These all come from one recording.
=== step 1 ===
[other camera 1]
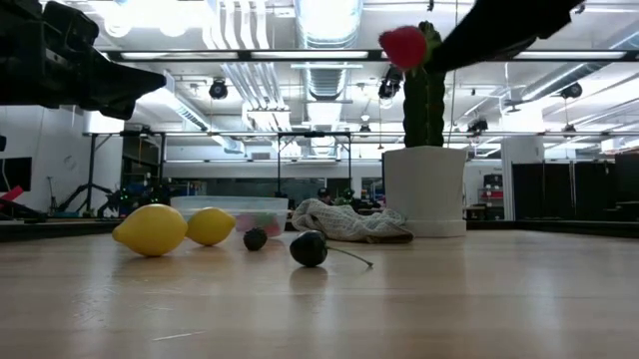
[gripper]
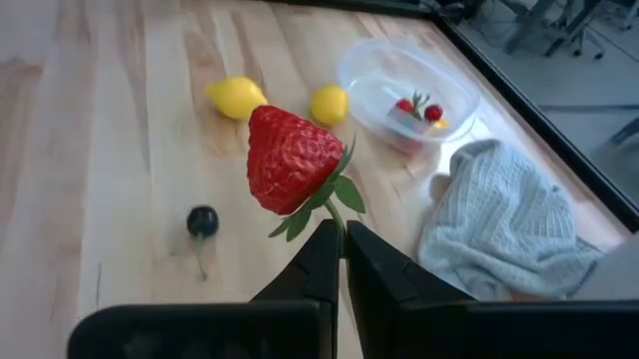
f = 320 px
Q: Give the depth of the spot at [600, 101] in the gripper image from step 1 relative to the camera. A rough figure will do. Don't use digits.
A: two hundred ninety-two centimetres
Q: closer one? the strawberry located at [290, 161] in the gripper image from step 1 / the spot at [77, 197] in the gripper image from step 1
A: the strawberry located at [290, 161] in the gripper image from step 1
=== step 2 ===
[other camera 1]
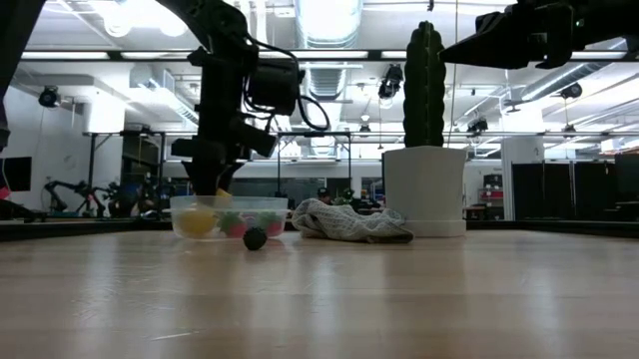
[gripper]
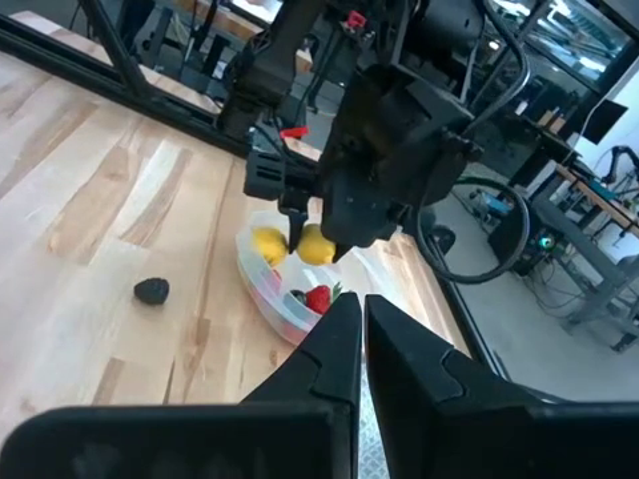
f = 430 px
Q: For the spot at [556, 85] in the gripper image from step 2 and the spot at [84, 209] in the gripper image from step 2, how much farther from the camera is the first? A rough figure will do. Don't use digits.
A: three hundred ninety-four centimetres
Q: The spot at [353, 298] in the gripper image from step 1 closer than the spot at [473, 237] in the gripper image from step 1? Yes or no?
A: yes
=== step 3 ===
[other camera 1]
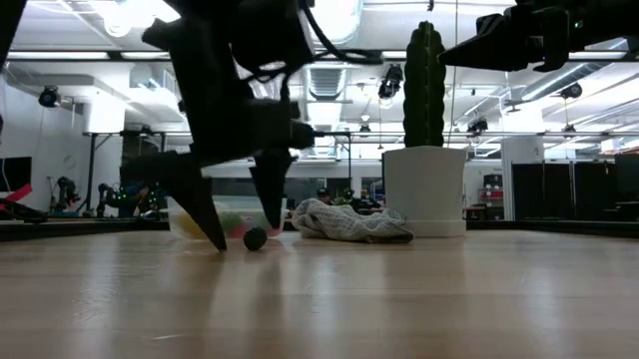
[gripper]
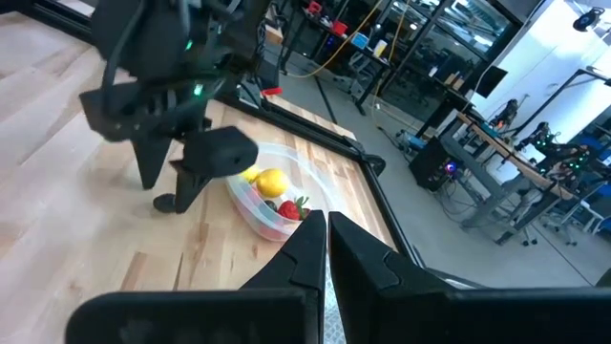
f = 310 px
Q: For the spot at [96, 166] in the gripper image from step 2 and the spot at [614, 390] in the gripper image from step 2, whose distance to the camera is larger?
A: the spot at [614, 390] in the gripper image from step 2
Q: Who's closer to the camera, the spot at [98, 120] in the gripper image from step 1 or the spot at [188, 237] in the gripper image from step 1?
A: the spot at [188, 237] in the gripper image from step 1
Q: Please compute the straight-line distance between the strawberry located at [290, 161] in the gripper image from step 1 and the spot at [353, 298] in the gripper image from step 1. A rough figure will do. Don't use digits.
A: five centimetres
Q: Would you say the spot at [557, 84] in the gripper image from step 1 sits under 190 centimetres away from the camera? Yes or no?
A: no
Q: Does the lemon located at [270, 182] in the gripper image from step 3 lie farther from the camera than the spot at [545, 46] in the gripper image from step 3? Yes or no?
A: no
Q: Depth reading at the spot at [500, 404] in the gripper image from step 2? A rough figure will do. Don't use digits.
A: six centimetres
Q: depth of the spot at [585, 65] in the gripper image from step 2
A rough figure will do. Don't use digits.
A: four hundred forty-three centimetres
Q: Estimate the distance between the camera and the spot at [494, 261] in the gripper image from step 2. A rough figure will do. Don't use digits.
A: three hundred fifty-one centimetres
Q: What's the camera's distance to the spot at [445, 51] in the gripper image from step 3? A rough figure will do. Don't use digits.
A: four hundred fifty-five centimetres
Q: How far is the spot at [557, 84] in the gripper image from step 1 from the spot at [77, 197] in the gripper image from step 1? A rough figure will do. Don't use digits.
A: three hundred sixty-six centimetres
